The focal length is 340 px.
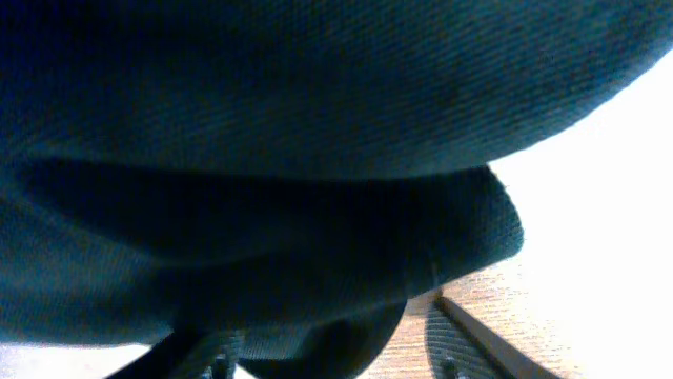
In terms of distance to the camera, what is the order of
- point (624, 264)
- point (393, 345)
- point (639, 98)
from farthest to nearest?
1. point (393, 345)
2. point (624, 264)
3. point (639, 98)

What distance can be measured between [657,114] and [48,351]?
8.42 inches

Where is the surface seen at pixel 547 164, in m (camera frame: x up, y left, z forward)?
(0.005, -0.045, 0.071)

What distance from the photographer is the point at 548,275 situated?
0.287 ft

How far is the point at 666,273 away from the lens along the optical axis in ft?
0.272

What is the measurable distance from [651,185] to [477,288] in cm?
4.5

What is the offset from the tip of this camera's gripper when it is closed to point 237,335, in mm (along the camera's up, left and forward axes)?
(-6, 26, -1)

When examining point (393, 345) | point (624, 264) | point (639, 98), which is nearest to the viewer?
point (639, 98)

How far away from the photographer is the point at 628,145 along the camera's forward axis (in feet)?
0.218

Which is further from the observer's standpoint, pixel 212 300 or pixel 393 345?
pixel 393 345

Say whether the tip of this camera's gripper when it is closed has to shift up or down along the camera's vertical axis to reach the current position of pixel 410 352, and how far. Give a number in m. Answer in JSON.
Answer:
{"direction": "down", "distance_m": 0.020}

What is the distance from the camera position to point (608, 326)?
96 millimetres

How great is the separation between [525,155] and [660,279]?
53mm

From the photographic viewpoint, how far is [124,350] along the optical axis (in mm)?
135

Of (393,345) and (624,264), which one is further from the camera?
(393,345)

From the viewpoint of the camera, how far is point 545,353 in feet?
0.347

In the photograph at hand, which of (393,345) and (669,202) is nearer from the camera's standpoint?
(669,202)

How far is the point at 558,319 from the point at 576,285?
0.56 inches

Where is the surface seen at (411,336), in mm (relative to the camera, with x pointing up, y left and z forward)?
(-47, -25, 108)

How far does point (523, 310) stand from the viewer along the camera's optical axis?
96 mm

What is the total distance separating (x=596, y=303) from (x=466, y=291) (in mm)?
35

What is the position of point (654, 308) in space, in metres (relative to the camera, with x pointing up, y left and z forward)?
(-0.032, -0.085, 0.090)

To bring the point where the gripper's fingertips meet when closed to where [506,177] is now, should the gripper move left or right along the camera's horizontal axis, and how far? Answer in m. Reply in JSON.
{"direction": "right", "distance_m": 0.038}

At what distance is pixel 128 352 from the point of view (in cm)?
13.6

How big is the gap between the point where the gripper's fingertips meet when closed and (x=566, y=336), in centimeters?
7.0

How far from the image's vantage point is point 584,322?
0.096 m

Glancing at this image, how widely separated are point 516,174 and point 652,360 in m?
0.084
